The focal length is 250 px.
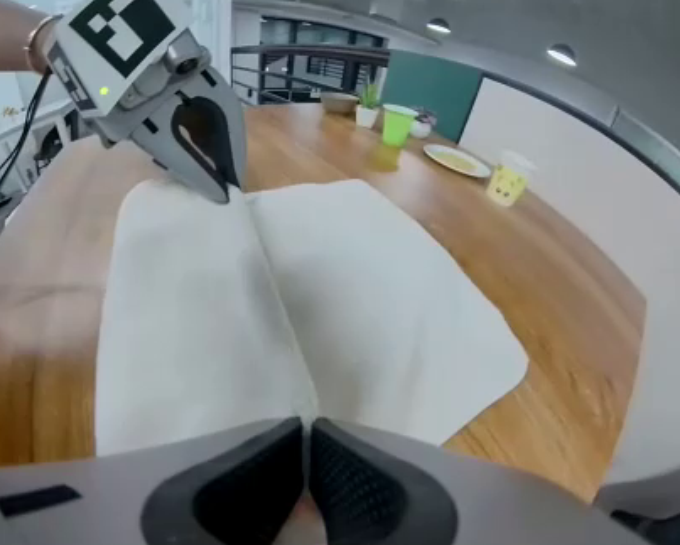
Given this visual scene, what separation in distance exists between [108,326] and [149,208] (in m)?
0.119

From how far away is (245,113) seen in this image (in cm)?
58.7

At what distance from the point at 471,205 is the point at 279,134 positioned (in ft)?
1.276

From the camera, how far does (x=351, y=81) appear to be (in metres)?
1.120

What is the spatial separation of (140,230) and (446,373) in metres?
0.280

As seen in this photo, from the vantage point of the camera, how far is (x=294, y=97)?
16.594 feet

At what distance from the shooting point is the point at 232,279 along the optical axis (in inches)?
7.07

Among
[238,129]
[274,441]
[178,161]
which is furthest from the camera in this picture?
[238,129]

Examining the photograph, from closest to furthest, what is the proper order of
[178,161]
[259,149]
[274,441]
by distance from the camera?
1. [274,441]
2. [178,161]
3. [259,149]

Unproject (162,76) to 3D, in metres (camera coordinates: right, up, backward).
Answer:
(-0.122, 0.145, -0.133)

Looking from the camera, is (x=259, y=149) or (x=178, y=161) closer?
(x=178, y=161)

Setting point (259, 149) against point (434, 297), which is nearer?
point (434, 297)

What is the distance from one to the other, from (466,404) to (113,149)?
0.694 meters

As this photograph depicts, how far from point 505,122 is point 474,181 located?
9.92 inches

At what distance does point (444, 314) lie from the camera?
213mm

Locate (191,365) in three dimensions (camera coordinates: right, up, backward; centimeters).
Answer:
(-9.2, -5.7, -13.5)

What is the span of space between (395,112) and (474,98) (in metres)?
0.302

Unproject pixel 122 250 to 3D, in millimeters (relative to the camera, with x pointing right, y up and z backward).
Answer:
(-184, 22, -172)

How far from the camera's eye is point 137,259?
0.172 metres

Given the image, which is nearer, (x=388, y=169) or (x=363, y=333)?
(x=363, y=333)

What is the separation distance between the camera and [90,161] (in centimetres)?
34.4

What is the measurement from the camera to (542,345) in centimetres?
21.2

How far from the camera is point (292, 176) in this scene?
0.350 m
